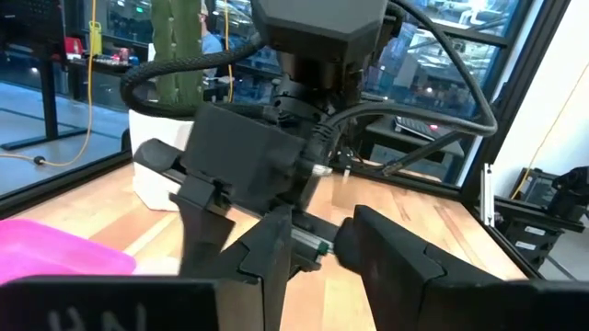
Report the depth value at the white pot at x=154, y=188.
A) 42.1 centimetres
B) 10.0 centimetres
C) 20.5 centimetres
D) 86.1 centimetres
A

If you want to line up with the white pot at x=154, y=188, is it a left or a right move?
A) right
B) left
B

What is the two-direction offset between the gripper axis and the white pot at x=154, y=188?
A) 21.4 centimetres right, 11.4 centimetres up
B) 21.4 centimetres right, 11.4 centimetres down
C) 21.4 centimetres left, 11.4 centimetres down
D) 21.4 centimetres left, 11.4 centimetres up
C

